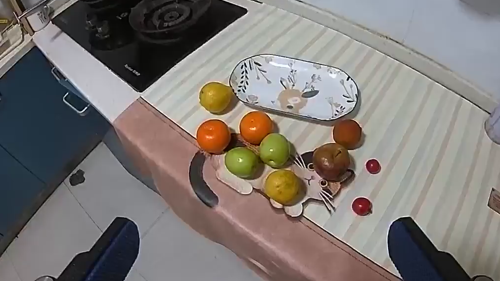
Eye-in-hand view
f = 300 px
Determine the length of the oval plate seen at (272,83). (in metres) 0.281 m or so.
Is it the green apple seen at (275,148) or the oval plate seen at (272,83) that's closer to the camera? Should be the green apple.
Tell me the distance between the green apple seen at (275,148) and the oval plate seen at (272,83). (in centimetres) I'd say 19.7 cm.
